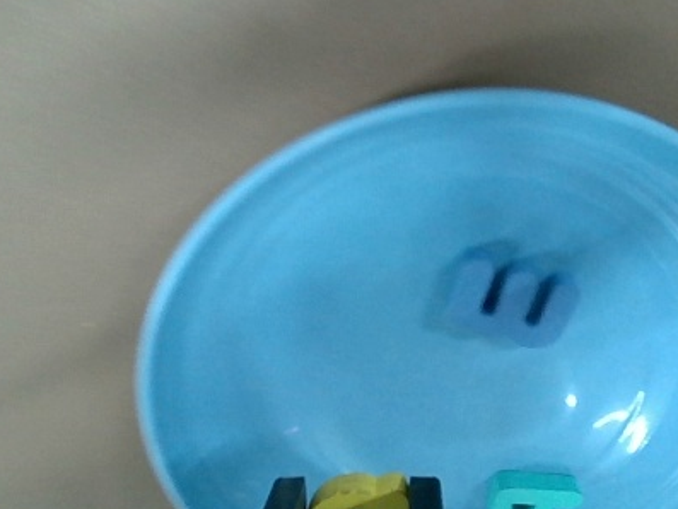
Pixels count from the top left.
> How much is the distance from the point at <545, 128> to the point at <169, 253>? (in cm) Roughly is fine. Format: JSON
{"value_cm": 11}
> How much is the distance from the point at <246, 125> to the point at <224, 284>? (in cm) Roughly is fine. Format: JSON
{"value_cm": 5}
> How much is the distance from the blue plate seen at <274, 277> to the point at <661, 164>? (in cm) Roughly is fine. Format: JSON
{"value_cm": 11}
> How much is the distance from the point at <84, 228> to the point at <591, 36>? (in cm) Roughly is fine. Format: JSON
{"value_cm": 15}
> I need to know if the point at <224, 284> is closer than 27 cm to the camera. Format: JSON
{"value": true}
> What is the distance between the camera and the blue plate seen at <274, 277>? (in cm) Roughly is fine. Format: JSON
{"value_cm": 20}
